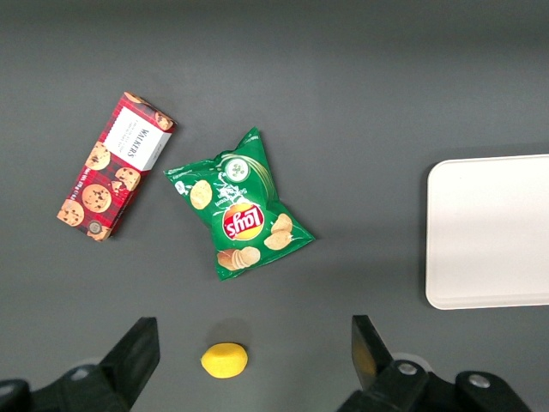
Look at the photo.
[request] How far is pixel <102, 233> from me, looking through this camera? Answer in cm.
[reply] 51.4
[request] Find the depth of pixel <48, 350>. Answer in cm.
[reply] 59.3
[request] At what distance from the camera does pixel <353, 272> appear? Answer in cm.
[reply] 57.0
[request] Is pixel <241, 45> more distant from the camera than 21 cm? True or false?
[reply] True.
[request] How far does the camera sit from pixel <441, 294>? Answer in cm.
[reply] 57.3
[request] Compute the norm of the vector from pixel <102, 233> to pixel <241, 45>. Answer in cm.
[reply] 36.0
